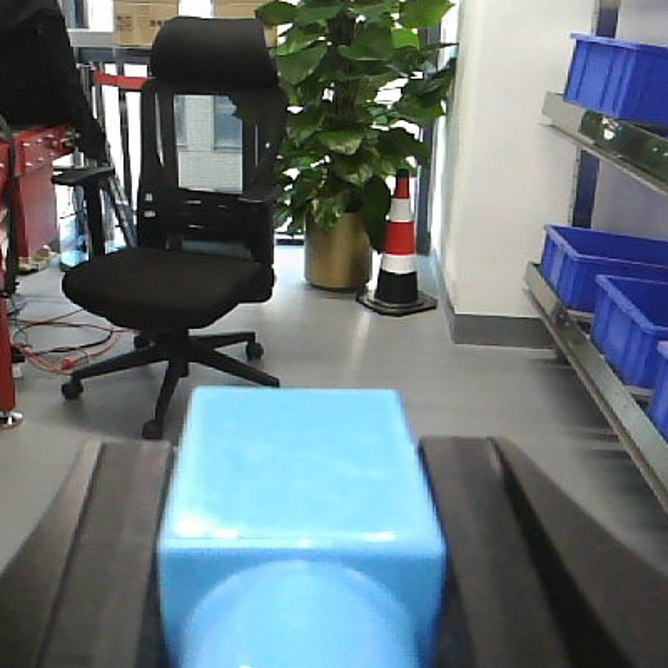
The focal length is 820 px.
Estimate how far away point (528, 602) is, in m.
0.080
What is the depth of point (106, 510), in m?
0.090
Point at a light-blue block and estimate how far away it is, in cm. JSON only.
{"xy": [301, 543], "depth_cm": 8.2}
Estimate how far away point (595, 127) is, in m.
1.936
